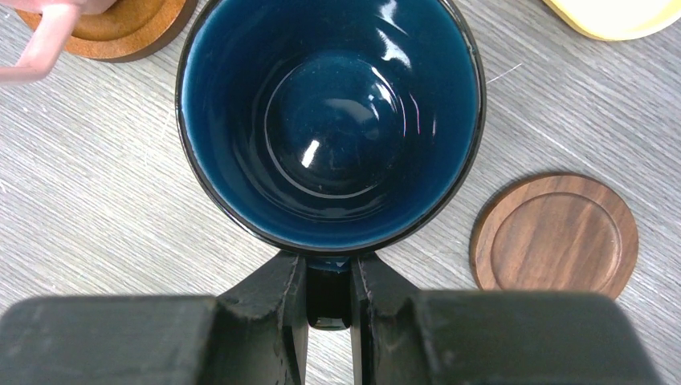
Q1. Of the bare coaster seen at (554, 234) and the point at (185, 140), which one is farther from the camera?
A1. bare coaster seen at (554, 234)

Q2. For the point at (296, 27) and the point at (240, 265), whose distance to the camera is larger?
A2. point at (240, 265)

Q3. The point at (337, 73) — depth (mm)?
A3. 131

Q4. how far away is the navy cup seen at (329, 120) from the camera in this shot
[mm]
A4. 135

